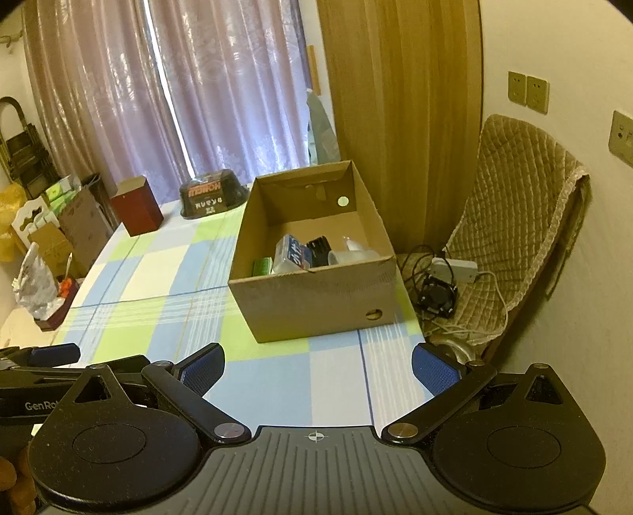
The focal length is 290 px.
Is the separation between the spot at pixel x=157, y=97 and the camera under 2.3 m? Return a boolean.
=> true
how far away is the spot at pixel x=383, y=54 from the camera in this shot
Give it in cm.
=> 64.2 cm
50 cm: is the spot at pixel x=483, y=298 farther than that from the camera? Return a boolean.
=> true
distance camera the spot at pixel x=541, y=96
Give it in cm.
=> 46.4 cm
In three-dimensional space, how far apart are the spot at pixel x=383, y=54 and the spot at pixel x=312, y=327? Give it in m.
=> 0.748 m
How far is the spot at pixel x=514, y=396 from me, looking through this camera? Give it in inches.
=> 2.4 in
